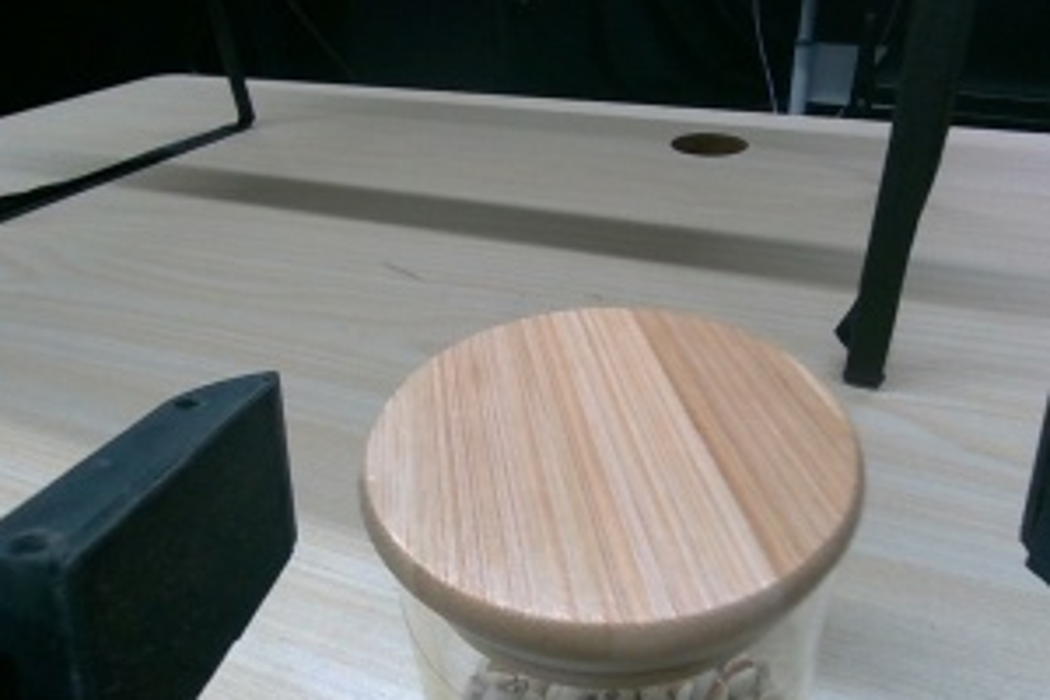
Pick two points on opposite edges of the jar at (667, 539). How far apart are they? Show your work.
Real size ~ 5.6 cm
Edges: (372, 539), (852, 539)
Size in pixels = 852 - 372 = 480 px
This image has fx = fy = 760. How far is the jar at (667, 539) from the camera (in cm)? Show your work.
Depth = focal length * real size / size in pixels = 760 * 5.6 / 480 = 8.9 cm
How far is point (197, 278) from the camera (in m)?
0.342
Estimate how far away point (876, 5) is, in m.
1.529
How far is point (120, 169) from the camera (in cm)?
46.8
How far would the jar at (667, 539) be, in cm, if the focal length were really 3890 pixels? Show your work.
Depth = focal length * real size / size in pixels = 3890 * 5.6 / 480 = 45.4 cm
